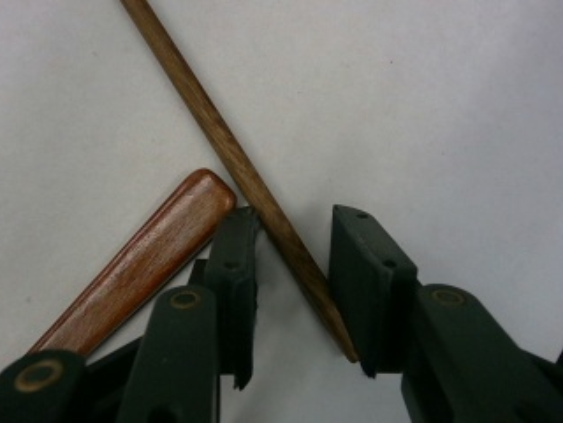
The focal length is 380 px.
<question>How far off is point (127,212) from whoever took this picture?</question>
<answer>10.6 cm</answer>
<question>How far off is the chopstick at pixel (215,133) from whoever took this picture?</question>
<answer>10.6 cm</answer>
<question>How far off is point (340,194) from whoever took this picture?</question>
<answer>11.2 cm</answer>
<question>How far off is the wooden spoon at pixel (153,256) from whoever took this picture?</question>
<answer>10.1 cm</answer>
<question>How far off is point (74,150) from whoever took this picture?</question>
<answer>10.5 cm</answer>
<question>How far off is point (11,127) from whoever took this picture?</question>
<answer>10.3 cm</answer>
